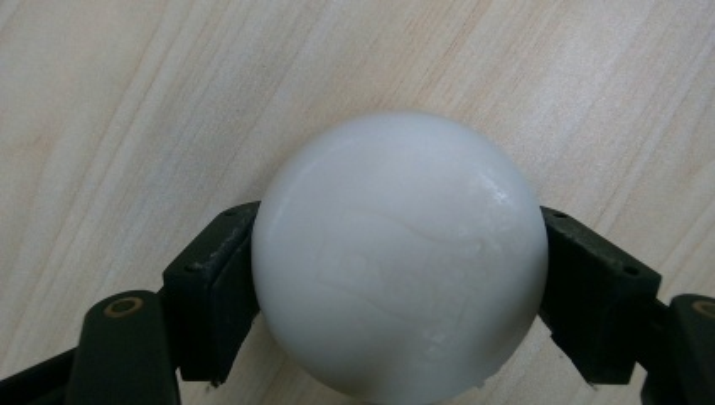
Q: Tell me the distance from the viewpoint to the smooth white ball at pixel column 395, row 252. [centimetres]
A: 7.1
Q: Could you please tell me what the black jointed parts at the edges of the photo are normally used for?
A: Gripping and holding objects
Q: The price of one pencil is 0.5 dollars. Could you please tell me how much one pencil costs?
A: One pencil costs 0.5 dollars.
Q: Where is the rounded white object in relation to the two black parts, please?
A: Between them
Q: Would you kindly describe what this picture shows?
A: A smooth, rounded white object sits between two black gripper fingers, with a light wood-grain surface behind it.
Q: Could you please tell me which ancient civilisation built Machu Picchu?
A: The Inca
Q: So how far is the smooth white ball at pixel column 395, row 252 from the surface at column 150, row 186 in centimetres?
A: 8.0
